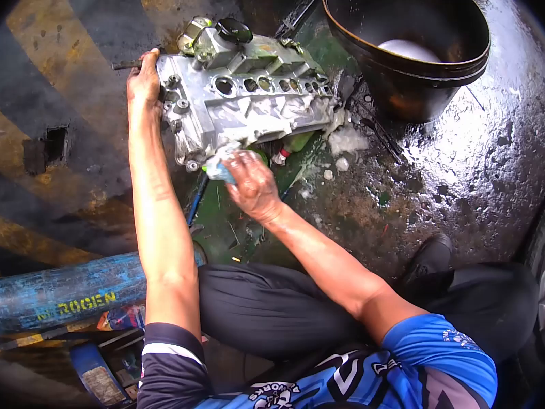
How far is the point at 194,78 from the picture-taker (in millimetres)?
280

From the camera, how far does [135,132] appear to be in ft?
0.794

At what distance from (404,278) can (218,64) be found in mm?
668

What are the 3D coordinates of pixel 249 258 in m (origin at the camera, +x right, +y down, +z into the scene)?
(-0.093, 0.222, 0.846)

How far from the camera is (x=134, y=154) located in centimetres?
25.0

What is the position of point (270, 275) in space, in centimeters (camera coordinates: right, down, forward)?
(-0.3, 15.5, 44.1)

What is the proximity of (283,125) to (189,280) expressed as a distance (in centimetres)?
34.7

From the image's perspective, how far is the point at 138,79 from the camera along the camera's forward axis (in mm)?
231

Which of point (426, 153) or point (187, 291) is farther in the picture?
point (426, 153)

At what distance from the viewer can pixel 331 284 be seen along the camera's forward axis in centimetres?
33.7

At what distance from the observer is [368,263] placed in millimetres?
567

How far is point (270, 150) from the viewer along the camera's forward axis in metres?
0.724

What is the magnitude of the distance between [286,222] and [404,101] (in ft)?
1.190

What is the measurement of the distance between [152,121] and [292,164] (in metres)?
0.498

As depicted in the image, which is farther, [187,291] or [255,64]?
[255,64]

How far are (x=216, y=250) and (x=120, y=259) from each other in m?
0.442

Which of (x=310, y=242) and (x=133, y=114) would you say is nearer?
(x=133, y=114)

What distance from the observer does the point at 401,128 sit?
0.489m

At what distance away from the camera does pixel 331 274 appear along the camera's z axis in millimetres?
336

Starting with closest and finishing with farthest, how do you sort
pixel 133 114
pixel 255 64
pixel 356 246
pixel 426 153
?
pixel 133 114 → pixel 255 64 → pixel 426 153 → pixel 356 246

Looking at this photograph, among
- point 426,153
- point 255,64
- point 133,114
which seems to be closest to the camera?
point 133,114

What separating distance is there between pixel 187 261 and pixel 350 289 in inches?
10.71

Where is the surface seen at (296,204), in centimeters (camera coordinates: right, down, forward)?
(8.1, 0.0, 70.7)
